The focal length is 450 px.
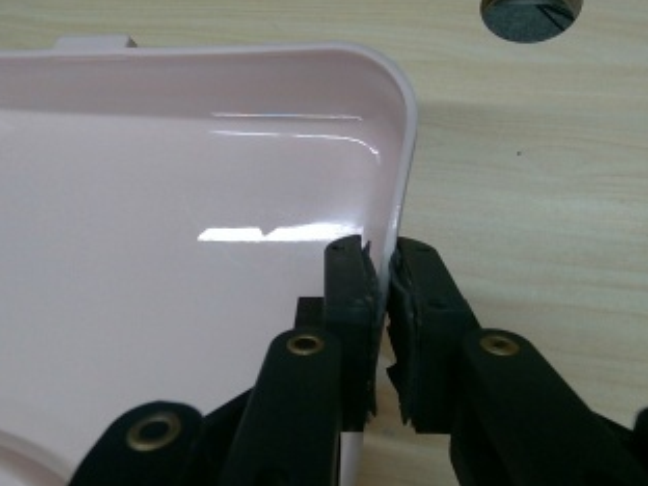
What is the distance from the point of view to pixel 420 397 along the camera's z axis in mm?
77

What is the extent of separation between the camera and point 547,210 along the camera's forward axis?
0.659ft

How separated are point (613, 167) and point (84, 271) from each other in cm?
23.2

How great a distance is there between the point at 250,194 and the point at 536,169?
0.132m

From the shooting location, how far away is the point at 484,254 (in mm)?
203

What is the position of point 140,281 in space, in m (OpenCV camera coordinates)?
(-0.072, 0.015, 0.178)

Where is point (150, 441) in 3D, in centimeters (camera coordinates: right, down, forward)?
(-2.1, 2.4, 5.6)

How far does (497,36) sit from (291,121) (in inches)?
5.15

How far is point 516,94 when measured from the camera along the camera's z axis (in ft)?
0.719

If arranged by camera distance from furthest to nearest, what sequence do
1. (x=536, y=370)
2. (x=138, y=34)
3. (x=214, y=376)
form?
(x=138, y=34) > (x=214, y=376) > (x=536, y=370)

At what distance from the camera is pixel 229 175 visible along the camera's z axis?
18.0 centimetres

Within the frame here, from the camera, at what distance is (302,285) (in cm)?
16.3

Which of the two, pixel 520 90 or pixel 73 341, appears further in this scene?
pixel 520 90

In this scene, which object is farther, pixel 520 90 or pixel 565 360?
pixel 520 90

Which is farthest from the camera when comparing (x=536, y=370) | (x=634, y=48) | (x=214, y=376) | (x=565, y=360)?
(x=634, y=48)

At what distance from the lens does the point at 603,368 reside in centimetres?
17.9

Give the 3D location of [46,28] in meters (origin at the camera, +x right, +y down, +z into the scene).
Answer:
(-0.199, -0.155, 0.329)

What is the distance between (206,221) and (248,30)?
0.515 ft

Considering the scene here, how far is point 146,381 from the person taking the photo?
16.7 centimetres

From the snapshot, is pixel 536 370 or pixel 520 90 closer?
pixel 536 370

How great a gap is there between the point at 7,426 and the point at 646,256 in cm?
26.6

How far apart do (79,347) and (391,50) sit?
0.681ft

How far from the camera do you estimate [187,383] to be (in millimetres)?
164
